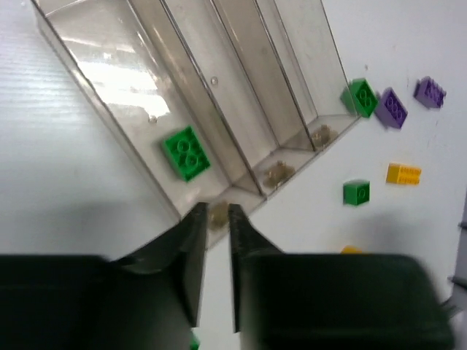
Project the centers of the rectangular lego at (401, 174) and the green studded plastic brick at (184, 151) onto the image's horizontal axis. Which end of the resulting interval, left or right, comes from the rectangular lego at (401, 174)?
right
Which direction, right or left as seen in the image, should the green lego at (359, 94) be nudged to get it farther from the green studded plastic brick at (184, 151)?
right
If I slice the image with a vertical cut through the gripper, which piece, right or left, would not contain the rectangular lego at (401, 174)?
left
When painting this scene from back to front, would the green studded plastic brick at (184, 151) be painted before the rectangular lego at (401, 174)?
no
A robot ignoring depth compares the image sizes of the green studded plastic brick at (184, 151) and the rectangular lego at (401, 174). Would it underestimate or overestimate the true size of the rectangular lego at (401, 174) relative to the green studded plastic brick at (184, 151)?
underestimate
If y grows downward from the top of the photo, does the green lego at (359, 94) have a smaller y than the green studded plastic brick at (184, 151)?
yes
